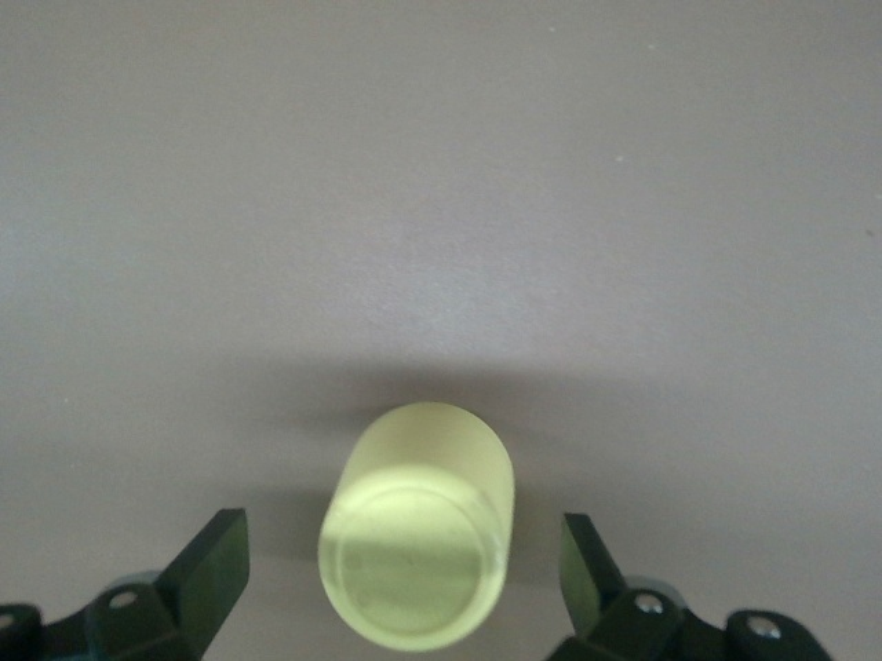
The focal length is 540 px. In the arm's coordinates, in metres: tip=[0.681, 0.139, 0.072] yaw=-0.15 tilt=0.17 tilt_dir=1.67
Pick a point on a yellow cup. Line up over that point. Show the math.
Yellow cup: pixel (415, 537)
Spot straight below the gripper: (409, 526)
Gap right in the image ≈ 0.002 m
Gap up in the image ≈ -0.001 m
Image right, in the arm's axes = (cos(yaw), sin(yaw)) = (cos(-0.15), sin(-0.15)) = (0.989, -0.149)
Image up, in the arm's axes = (-sin(yaw), cos(yaw)) = (0.149, 0.989)
Move = gap right × image right + gap up × image up = 0.002 × (0.989, -0.149) + (-0.001) × (0.149, 0.989) = (0.002, -0.001) m
New position = tip + move = (0.681, 0.139) + (0.002, -0.001) = (0.683, 0.138) m
Distance to move = √(0.002² + (-0.001)²) = 0.002 m
Lined up already (within 0.02 m)? 0.002 < 0.02, so yes
